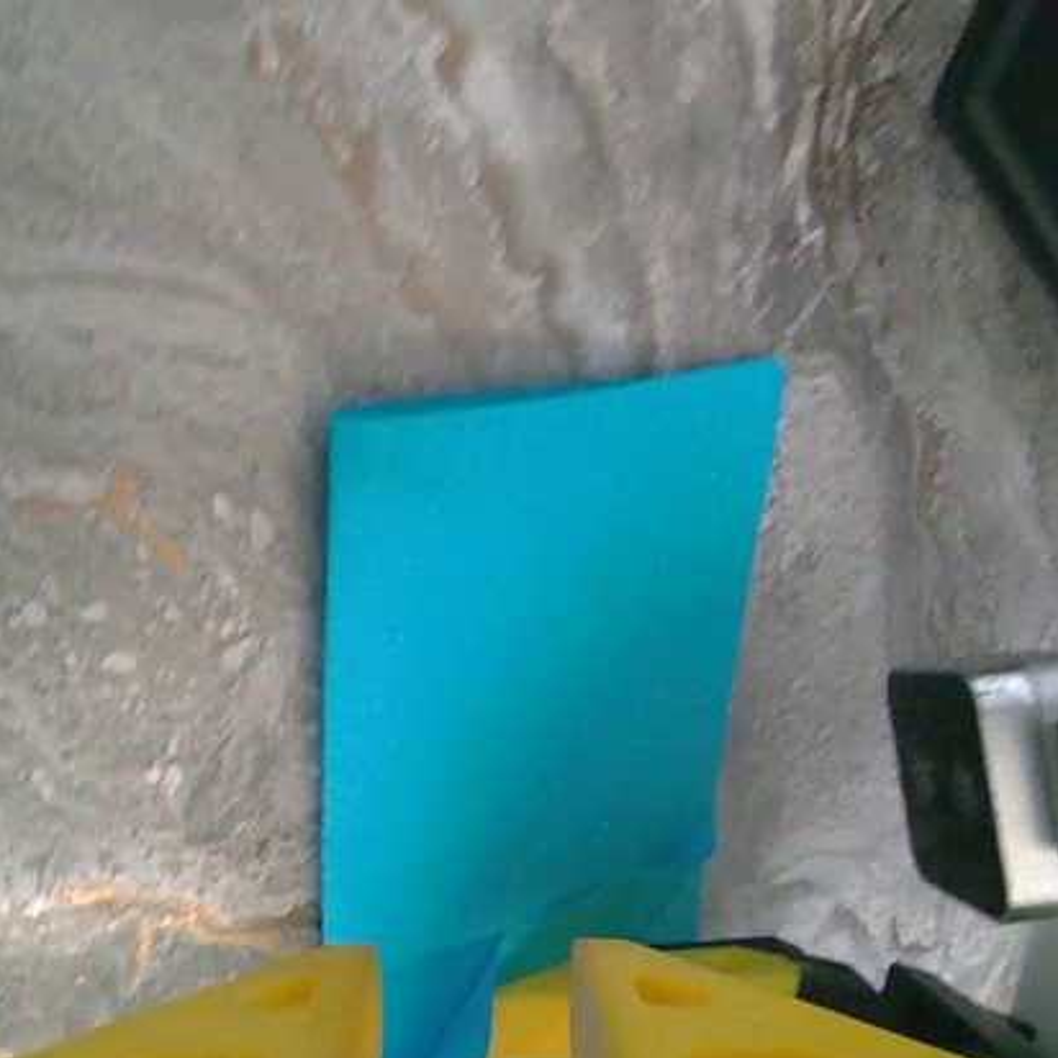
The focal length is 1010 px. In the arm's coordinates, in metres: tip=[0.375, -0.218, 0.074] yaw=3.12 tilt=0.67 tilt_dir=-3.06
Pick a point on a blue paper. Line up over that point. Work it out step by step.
Blue paper: at (543, 545)
Spot straight below the gripper: (204, 753)
Error right in the picture ≈ 0.058 m
Error up in the picture ≈ 0.018 m
Picture right, in the arm's axes = (cos(yaw), sin(yaw)) = (cos(3.12), sin(3.12)) = (-1.000, 0.022)
Picture up, in the arm's axes = (-sin(yaw), cos(yaw)) = (-0.022, -1.000)
Move = error right × picture right + error up × picture up = 0.058 × (-1.000, 0.022) + 0.018 × (-0.022, -1.000) = (-0.058, -0.017) m
New position = tip + move = (0.375, -0.218) + (-0.058, -0.017) = (0.317, -0.235) m
Length of the move = √((-0.058)² + (-0.017)²) = 0.060 m
Lined up before moving (within 0.02 m)? 0.060 ≥ 0.02, so no
